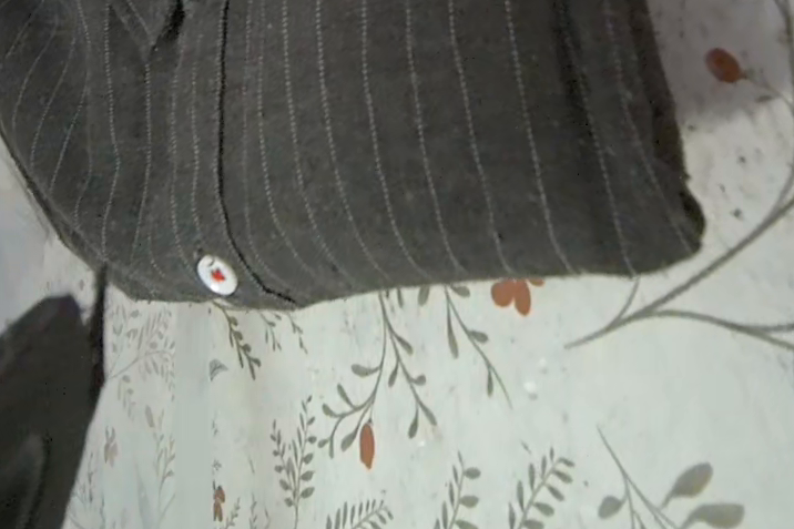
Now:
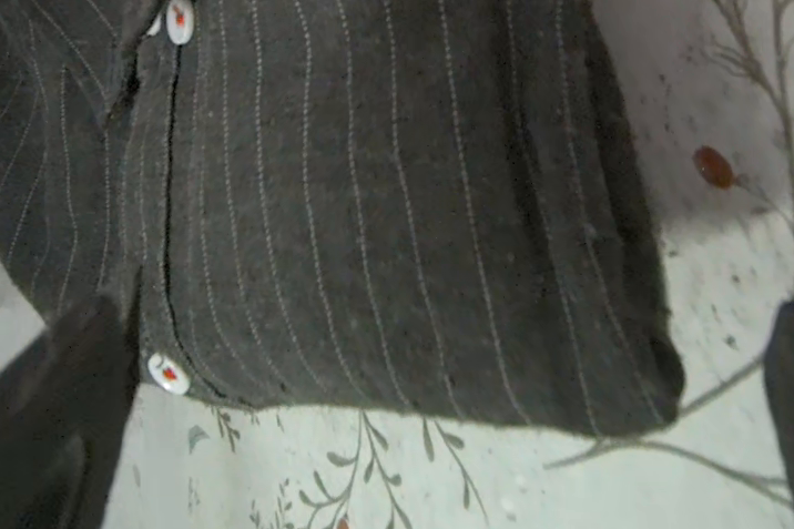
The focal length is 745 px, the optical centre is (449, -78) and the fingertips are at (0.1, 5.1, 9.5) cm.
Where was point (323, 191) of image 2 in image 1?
[383, 80]
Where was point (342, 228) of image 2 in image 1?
[400, 111]
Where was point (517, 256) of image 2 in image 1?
[561, 121]
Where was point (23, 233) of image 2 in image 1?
[66, 161]
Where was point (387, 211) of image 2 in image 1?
[443, 92]
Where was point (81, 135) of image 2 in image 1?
[124, 69]
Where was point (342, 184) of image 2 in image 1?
[400, 73]
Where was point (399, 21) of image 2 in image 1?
out of view
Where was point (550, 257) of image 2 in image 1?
[590, 121]
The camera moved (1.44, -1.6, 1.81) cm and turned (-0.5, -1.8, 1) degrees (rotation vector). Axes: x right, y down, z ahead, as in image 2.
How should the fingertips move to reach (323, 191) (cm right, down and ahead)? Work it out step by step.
Same point in image 1: (383, 80)
Lens distortion: small
With the camera's turn undone = (383, 80) rotated by (0.5, 1.8, -1) degrees = (409, 74)
Disparity in y = 74 - 191 = -117 px
Pixels from centre = 74 - (-78) = 152 px
Depth = (focal length * move down - pixels from centre * move ahead) / disparity = (745 * (-1.6) - 152 * 1.81) / (-117) = (-1192 - 275.12) / (-117) = -1467.12 / (-117) = 12.5 cm
Right of the camera ~ -2.1 cm
Down from the camera ~ 4.2 cm
From the fingertips = (right, down, depth) - fingertips = (-2.1, 4.2, 12.5) - (0.1, 5.1, 9.5) = (-2.2, -0.9, 3.0) cm
Is that point where the fingertips would close? no
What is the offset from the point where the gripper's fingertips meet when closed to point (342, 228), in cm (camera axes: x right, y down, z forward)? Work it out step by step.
Same point in image 1: (400, 111)
Lens distortion: small
With the camera's turn undone = (400, 111) rotated by (0.5, 1.8, -1) degrees = (427, 104)
Disparity in y = 104 - 228 = -124 px
Pixels from centre = 104 - (-78) = 182 px
Depth = (focal length * move down - pixels from centre * move ahead) / disparity = (745 * (-1.6) - 182 * 1.81) / (-124) = (-1192 - 329.42) / (-124) = -1521.42 / (-124) = 12.3 cm
Right of the camera ~ -1.8 cm
Down from the camera ~ 4.7 cm
From the fingertips = (right, down, depth) - fingertips = (-1.8, 4.7, 12.3) - (0.1, 5.1, 9.5) = (-1.9, -0.4, 2.8) cm
Is that point where the fingertips would close? no
